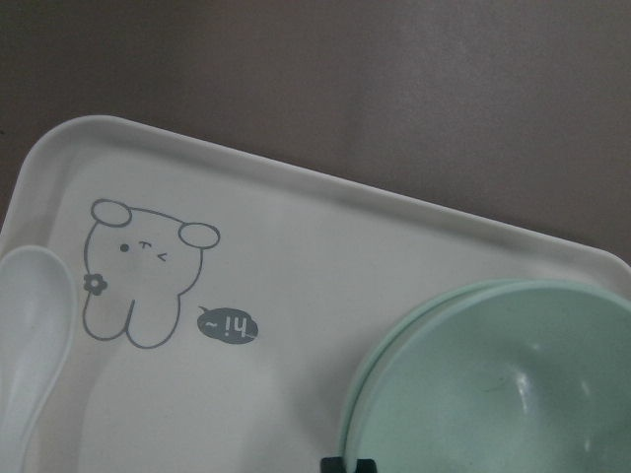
Say whether the spot at pixel (274, 228) sits closer to the lens than the spot at pixel (562, 351) does. no
Give me the depth of the spot at pixel (371, 375). [cm] Digits only. 18.9
What's the 3D distance the spot at pixel (115, 140) to the spot at pixel (371, 375), in cm? Digits only. 15.6
From the spot at pixel (280, 348), how far is the spot at pixel (120, 293), in cm? Digits only. 7.8
Where along the depth axis is the spot at pixel (280, 348), counting from the camera, in cm? Digits only. 21.6
what depth is the spot at pixel (225, 248) at
[cm] Digits only. 21.7
Would the spot at pixel (115, 140) be more than 50 centimeters from the camera in this shot? no
